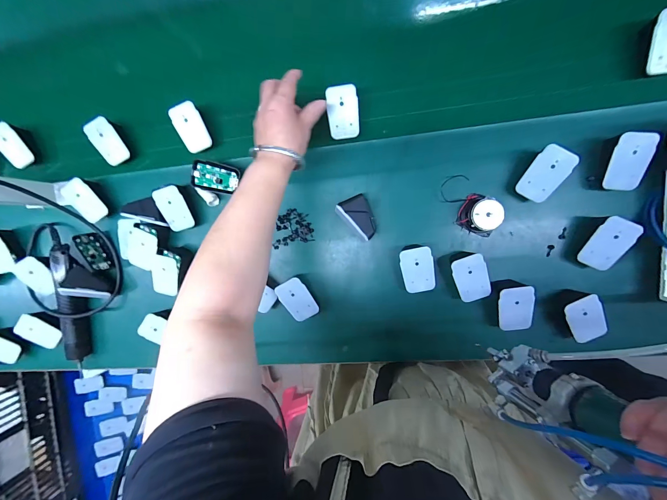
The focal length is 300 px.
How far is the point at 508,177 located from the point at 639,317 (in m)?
0.260

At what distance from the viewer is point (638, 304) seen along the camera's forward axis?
16.38 inches

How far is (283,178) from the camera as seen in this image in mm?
347

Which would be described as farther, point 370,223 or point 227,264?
point 370,223

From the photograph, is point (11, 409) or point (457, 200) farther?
point (11, 409)

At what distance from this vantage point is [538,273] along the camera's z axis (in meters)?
0.442

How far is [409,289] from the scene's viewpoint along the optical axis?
44.5 centimetres

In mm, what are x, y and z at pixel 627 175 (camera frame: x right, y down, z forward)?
(383, -98, 390)

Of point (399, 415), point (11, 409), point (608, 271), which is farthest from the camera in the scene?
point (11, 409)

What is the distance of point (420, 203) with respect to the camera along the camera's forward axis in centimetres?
46.6

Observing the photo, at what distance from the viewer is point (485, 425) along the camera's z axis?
27.7 centimetres

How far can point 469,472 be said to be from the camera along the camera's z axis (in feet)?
0.702

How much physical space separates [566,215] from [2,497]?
4.305 feet

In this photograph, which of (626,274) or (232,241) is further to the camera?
(626,274)

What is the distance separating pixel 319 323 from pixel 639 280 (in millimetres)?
463

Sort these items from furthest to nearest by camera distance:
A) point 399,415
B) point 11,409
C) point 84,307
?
point 11,409 > point 84,307 > point 399,415

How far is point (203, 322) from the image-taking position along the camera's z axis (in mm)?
247

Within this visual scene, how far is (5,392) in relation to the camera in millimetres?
721

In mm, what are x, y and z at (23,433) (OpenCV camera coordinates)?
(-781, 463, 755)

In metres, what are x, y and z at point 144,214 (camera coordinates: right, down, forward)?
(-0.303, -0.057, 0.481)

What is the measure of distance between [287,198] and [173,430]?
356 mm

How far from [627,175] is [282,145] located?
445mm

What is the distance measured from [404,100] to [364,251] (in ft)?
0.793
